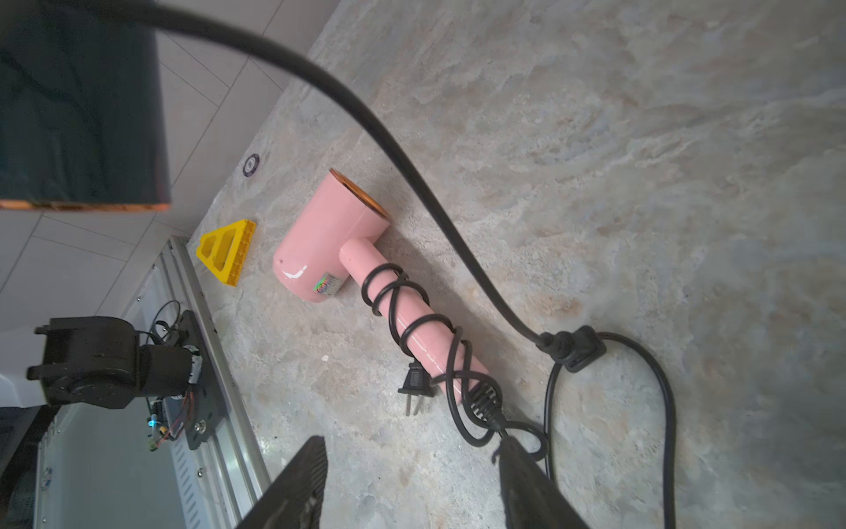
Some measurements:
Moving straight along its axis, the tool tip reaches the level of the pink hair dryer at <327, 250> after 19.8 centimeters.
Centering the tool tip on the pink hair dryer at <327, 250> calls for a sideways translation of 8.0 centimeters left.
